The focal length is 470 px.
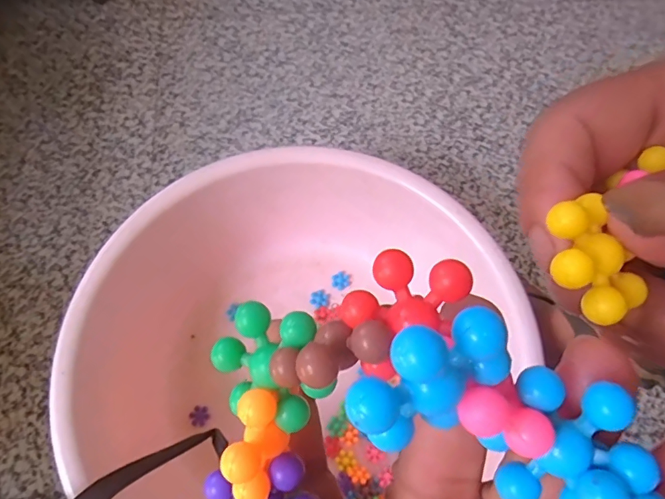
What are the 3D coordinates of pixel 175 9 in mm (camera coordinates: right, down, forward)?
(-309, -473, 927)

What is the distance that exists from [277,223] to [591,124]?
1.854 ft

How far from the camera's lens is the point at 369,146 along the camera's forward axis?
80.3 cm

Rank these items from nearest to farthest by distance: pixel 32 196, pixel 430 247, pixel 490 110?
pixel 430 247 < pixel 32 196 < pixel 490 110

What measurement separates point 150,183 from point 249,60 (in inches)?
12.01

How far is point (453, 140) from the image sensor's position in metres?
0.82

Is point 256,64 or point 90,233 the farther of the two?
point 256,64

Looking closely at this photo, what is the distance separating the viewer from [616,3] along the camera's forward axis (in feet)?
3.25

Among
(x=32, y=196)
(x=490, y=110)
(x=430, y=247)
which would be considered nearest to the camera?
(x=430, y=247)

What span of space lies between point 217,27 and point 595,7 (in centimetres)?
78.2

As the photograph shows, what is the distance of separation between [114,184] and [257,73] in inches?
12.71

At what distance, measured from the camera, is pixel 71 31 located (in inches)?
35.37

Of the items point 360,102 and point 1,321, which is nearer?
point 1,321

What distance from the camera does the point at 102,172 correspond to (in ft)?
2.52

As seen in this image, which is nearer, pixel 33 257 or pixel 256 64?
pixel 33 257

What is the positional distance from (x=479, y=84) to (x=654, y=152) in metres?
0.83

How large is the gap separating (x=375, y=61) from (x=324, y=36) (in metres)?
0.11

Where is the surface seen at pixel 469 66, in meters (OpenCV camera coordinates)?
(0.261, -0.348, 0.893)

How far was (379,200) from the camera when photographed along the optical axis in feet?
2.05

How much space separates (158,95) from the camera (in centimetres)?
83.8

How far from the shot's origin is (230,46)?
35.10 inches

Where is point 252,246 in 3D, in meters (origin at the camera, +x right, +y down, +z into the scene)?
(-0.116, -0.004, 0.679)

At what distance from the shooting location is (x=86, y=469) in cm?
43.7
